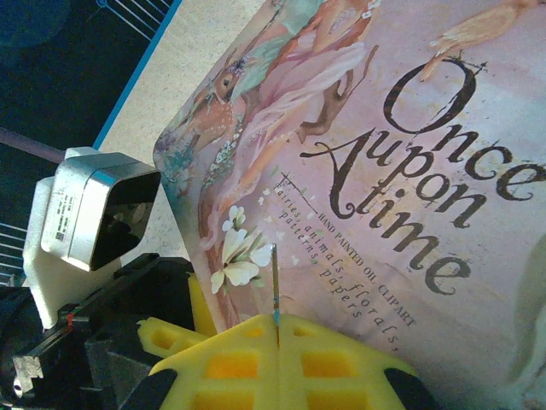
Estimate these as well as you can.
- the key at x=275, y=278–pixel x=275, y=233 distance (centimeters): 1.8
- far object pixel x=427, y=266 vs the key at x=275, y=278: key at x=275, y=278
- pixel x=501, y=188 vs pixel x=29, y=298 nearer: pixel x=501, y=188
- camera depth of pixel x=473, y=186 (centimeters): 8.6
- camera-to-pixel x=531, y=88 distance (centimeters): 8.5
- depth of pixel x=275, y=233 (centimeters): 12.4
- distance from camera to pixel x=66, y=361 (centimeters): 13.4
